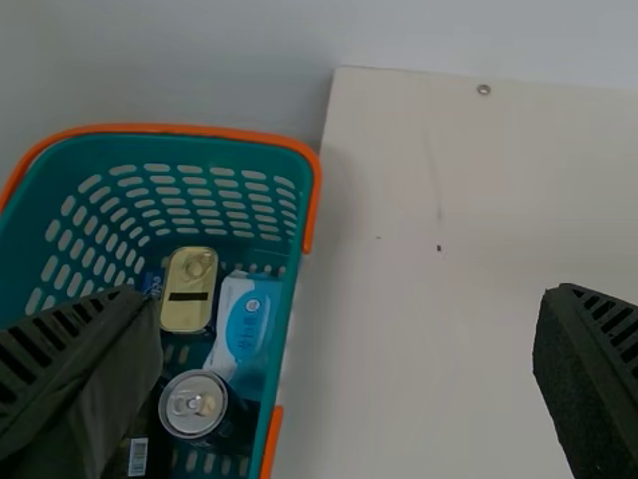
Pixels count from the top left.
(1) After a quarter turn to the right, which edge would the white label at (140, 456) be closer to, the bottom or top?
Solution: top
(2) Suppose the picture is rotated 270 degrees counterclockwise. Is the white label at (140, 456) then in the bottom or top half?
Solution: top
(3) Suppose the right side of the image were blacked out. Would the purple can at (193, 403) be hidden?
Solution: no
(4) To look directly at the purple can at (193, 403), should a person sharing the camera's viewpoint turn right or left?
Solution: left
